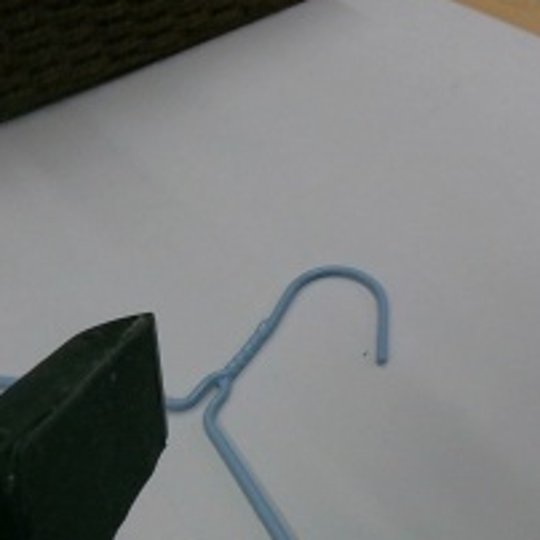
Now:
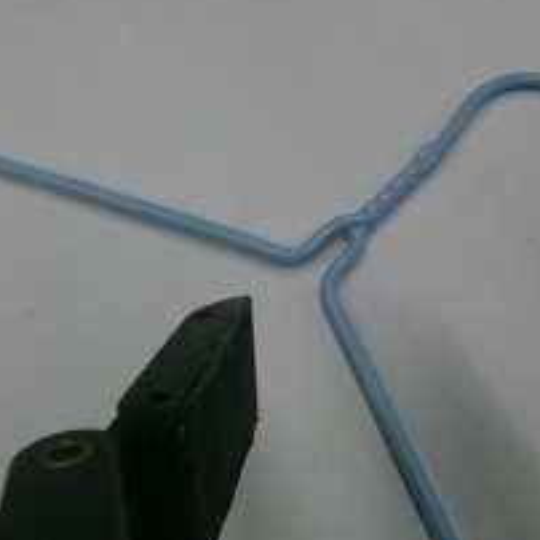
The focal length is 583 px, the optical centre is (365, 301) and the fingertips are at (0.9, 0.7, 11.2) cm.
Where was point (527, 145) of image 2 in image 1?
[327, 310]
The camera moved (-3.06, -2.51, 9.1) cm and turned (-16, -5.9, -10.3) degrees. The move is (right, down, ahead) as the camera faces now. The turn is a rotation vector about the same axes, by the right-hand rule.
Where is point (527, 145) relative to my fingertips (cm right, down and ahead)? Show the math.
Same point in image 1: (327, 310)
Lens distortion: small
With the camera's turn undone = (327, 310) rotated by (16, 5.9, 10.3) degrees = (401, 143)
Disparity in x = 401 − 527 = -126 px
Pixels from centre = 401 − 365 = 36 px
Depth = (focal length × move right − pixels from centre × move ahead) / disparity = (583 × (-3.06) − 36 × 9.1) / (-126) = (-1783.98 − 327.6) / (-126) = -2111.58 / (-126) = 16.8 cm
Right of the camera = (x − centre x) × depth / focal length = (527 − 365) × 16.8 / 583 = 4.7 cm
Down from the camera = (y − centre y) × depth / focal length = (145 − 301) × 16.8 / 583 = -4.5 cm
Offset = (right, down, depth) − fingertips = (4.7, -4.5, 16.8) − (0.9, 0.7, 11.2) = (3.8, -5.2, 5.6) cm
Would the fingertips close on that exact spot? no
